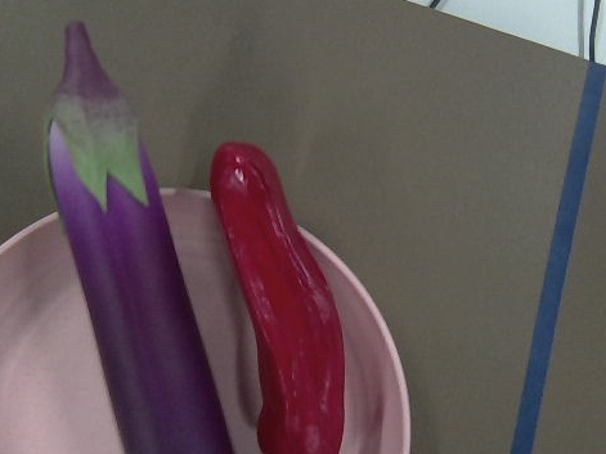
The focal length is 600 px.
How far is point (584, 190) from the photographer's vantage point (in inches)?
11.69

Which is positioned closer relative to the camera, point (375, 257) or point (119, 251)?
point (119, 251)

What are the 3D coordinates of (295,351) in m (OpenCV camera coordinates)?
(-0.003, 0.048, 0.229)

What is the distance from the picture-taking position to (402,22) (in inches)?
12.07

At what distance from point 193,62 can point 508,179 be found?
0.166 m

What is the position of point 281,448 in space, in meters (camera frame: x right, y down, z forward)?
(-0.008, 0.085, 0.229)

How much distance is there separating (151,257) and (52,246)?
0.210ft

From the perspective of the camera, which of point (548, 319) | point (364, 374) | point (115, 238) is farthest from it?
point (548, 319)

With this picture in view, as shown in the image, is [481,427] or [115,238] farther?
[481,427]

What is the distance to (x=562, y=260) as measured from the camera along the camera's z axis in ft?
0.953

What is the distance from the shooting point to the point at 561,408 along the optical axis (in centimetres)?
28.0

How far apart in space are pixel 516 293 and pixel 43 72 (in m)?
0.251

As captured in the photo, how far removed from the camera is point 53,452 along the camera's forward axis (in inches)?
10.39

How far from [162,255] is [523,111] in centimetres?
19.5

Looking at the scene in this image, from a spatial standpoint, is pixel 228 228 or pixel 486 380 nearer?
pixel 228 228

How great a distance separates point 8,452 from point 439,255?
0.213 m

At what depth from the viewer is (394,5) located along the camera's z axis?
0.308m

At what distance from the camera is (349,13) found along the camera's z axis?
306 mm

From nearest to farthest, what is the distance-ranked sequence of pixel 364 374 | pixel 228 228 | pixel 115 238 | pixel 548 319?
pixel 115 238, pixel 228 228, pixel 364 374, pixel 548 319

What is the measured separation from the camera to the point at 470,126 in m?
0.299

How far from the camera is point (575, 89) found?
30.5cm

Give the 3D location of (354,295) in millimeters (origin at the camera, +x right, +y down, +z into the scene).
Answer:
(22, 29, 255)

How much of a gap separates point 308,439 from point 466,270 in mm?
116
